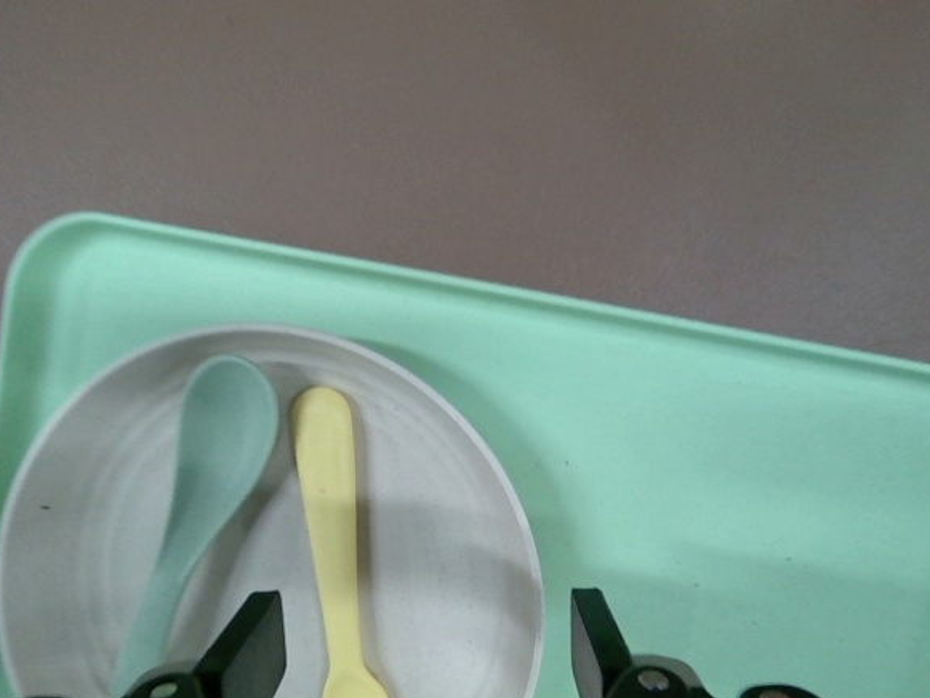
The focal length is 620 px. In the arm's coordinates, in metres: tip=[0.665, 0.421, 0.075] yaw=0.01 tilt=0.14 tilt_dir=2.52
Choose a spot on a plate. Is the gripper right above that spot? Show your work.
Plate: at (450, 546)
Where the gripper would land: (459, 540)
Offset right in the picture ≈ -0.003 m
Offset up in the picture ≈ -0.003 m
Picture right, in the arm's axes = (cos(yaw), sin(yaw)) = (cos(0.01), sin(0.01)) = (1.000, 0.010)
Picture up, in the arm's axes = (-sin(yaw), cos(yaw)) = (-0.010, 1.000)
Move = offset right * picture right + offset up * picture up = -0.003 * (1.000, 0.010) + (-0.003) * (-0.010, 1.000) = (-0.003, -0.003) m
Target = tip + move = (0.665, 0.421) + (-0.003, -0.003) = (0.662, 0.418) m
Length of the move = sqrt((-0.003)^2 + (-0.003)^2) = 0.004 m
Lined up (within 0.02 m)? 0.004 < 0.02, so yes
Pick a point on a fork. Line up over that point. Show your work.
Fork: at (341, 577)
Where the gripper would land: (459, 540)
Offset right in the picture ≈ -0.042 m
Offset up in the picture ≈ -0.013 m
Picture right, in the arm's axes = (cos(yaw), sin(yaw)) = (cos(0.01), sin(0.01)) = (1.000, 0.010)
Picture up, in the arm's axes = (-sin(yaw), cos(yaw)) = (-0.010, 1.000)
Move = offset right * picture right + offset up * picture up = -0.042 * (1.000, 0.010) + (-0.013) * (-0.010, 1.000) = (-0.042, -0.013) m
Target = tip + move = (0.665, 0.421) + (-0.042, -0.013) = (0.623, 0.408) m
Length of the move = sqrt((-0.042)^2 + (-0.013)^2) = 0.044 m
Already lined up (within 0.02 m)? 0.044 >= 0.02, so no
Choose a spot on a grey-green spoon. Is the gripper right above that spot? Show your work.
Grey-green spoon: at (200, 481)
Where the gripper would land: (459, 540)
Offset right in the picture ≈ -0.091 m
Offset up in the picture ≈ 0.024 m
Picture right, in the arm's axes = (cos(yaw), sin(yaw)) = (cos(0.01), sin(0.01)) = (1.000, 0.010)
Picture up, in the arm's axes = (-sin(yaw), cos(yaw)) = (-0.010, 1.000)
Move = offset right * picture right + offset up * picture up = -0.091 * (1.000, 0.010) + 0.024 * (-0.010, 1.000) = (-0.091, 0.023) m
Target = tip + move = (0.665, 0.421) + (-0.091, 0.023) = (0.574, 0.444) m
Length of the move = sqrt((-0.091)^2 + 0.023^2) = 0.094 m
Lined up (within 0.02 m)? 0.094 >= 0.02, so no
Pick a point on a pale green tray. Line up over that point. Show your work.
Pale green tray: at (721, 481)
Where the gripper would land: (459, 540)
Offset right in the picture ≈ 0.095 m
Offset up in the picture ≈ 0.022 m
Picture right, in the arm's axes = (cos(yaw), sin(yaw)) = (cos(0.01), sin(0.01)) = (1.000, 0.010)
Picture up, in the arm's axes = (-sin(yaw), cos(yaw)) = (-0.010, 1.000)
Move = offset right * picture right + offset up * picture up = 0.095 * (1.000, 0.010) + 0.022 * (-0.010, 1.000) = (0.095, 0.023) m
Target = tip + move = (0.665, 0.421) + (0.095, 0.023) = (0.760, 0.444) m
Length of the move = sqrt(0.095^2 + 0.023^2) = 0.098 m
Already lined up (within 0.02 m)? 0.098 >= 0.02, so no
